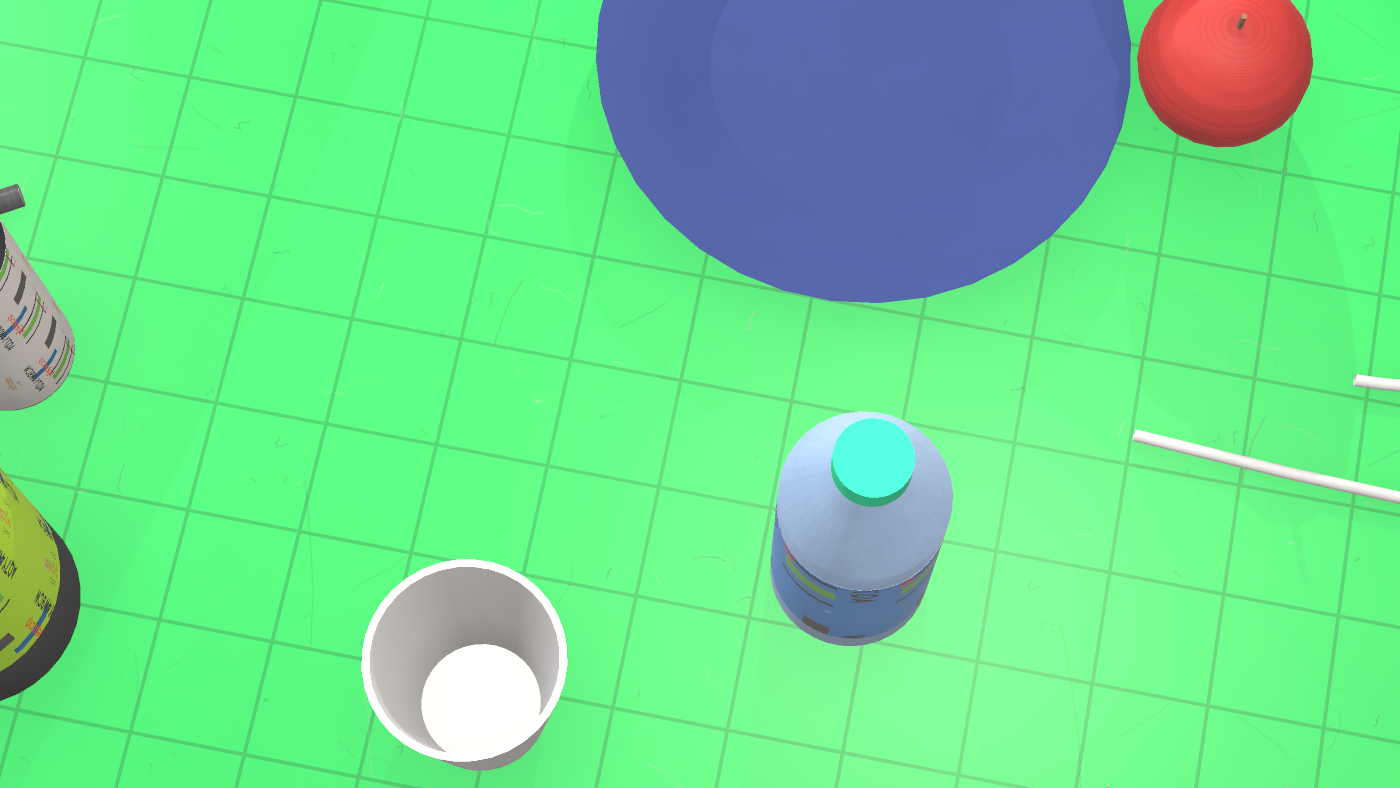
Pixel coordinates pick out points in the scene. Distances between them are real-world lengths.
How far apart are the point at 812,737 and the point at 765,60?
303 mm

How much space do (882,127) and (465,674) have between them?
0.302 m

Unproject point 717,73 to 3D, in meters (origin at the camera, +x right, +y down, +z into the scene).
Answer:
(0.008, -0.142, 1.228)

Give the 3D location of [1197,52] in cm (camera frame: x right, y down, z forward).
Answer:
(20.9, -14.4, 116.6)

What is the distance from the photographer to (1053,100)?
1218 millimetres

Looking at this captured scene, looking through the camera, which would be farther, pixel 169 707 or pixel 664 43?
pixel 664 43

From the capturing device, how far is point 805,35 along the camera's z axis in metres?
1.234

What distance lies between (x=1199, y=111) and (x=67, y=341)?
19.28 inches

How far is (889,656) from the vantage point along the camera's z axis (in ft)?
3.786

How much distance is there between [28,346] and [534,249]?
22.1cm

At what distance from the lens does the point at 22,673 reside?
3.706 ft

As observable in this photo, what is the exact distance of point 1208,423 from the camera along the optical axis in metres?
1.185

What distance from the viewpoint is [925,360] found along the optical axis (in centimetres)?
119.3

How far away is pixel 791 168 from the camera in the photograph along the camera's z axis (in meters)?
1.215

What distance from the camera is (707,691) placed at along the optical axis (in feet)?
3.771
